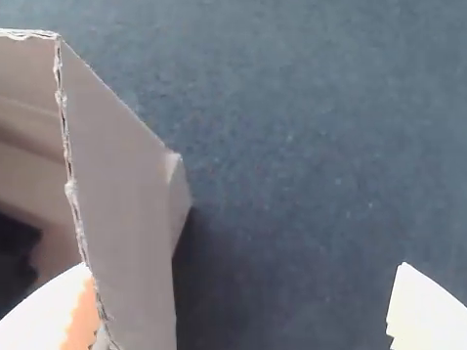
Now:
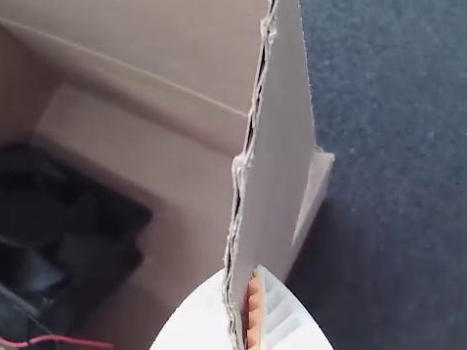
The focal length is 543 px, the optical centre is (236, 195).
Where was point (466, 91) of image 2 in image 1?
[321, 96]
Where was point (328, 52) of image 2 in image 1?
[191, 76]
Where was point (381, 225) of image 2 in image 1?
[248, 221]
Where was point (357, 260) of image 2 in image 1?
[229, 255]
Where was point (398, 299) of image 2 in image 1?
[272, 286]
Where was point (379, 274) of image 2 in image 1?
[251, 265]
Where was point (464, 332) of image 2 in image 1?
[343, 311]
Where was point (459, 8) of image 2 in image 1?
[314, 23]
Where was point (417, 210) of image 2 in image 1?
[281, 205]
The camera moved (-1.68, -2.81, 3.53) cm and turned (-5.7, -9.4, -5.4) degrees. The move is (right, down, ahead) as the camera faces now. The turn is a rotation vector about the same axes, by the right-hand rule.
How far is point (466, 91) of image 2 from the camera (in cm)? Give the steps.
Match in image 1: (321, 96)
Lens distortion: too large to triangulate
Estimated depth: about 27.8 cm
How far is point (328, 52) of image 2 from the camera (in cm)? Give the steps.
Match in image 1: (191, 76)
Lens distortion: too large to triangulate
Estimated depth: about 29.2 cm
